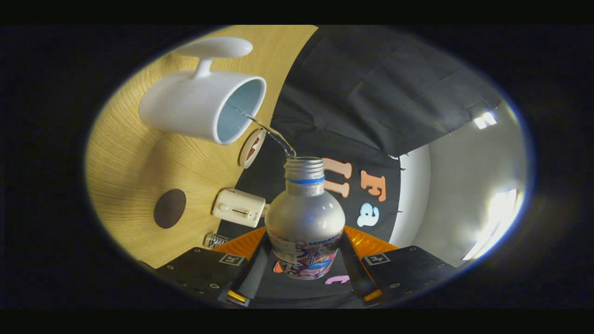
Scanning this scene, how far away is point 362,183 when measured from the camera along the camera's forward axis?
109.7 centimetres

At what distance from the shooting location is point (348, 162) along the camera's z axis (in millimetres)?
1125

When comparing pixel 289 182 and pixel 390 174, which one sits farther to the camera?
pixel 390 174

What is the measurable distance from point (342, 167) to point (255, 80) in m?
1.08

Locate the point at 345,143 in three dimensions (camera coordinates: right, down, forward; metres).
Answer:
(0.334, -0.266, 1.119)

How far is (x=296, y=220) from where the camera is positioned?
0.10m

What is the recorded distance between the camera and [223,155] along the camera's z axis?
382 millimetres

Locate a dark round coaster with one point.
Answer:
(170, 208)

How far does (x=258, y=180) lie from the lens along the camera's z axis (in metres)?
0.90

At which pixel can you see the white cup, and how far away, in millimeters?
[199, 104], 55 millimeters

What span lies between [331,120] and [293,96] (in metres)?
0.32

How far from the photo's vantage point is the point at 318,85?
2.239 ft

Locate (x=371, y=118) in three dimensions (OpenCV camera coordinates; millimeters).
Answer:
(458, -408, 857)

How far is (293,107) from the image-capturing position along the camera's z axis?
2.932 feet

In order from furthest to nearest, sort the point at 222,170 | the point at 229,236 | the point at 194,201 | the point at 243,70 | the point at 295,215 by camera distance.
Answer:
the point at 229,236, the point at 222,170, the point at 194,201, the point at 243,70, the point at 295,215

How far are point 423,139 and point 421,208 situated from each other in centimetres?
101.5

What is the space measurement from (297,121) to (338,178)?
0.55 m

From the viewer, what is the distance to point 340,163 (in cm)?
110.5

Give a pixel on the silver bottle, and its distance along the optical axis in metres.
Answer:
(305, 218), 0.098 metres

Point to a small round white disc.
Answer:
(253, 148)

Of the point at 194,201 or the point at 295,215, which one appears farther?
the point at 194,201

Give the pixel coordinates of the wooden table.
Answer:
[134, 152]
